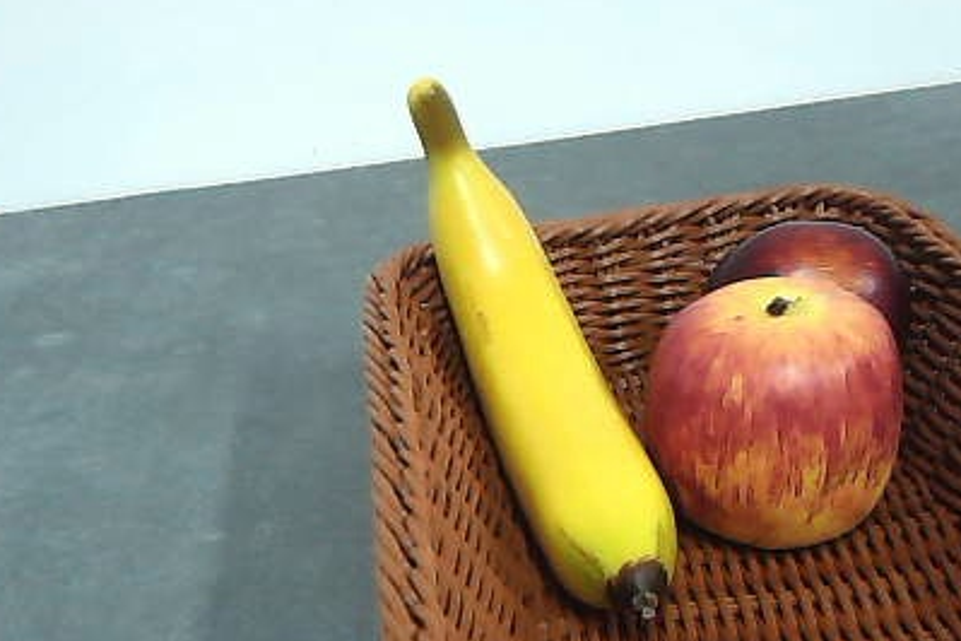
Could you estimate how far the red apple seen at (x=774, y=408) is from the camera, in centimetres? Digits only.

28.1

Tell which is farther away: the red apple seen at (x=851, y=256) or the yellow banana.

red apple

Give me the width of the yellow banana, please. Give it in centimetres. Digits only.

3.7

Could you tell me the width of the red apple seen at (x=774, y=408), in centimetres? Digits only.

6.7

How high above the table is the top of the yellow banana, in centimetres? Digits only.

11.1

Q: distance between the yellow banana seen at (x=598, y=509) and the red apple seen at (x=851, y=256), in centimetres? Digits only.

12.6

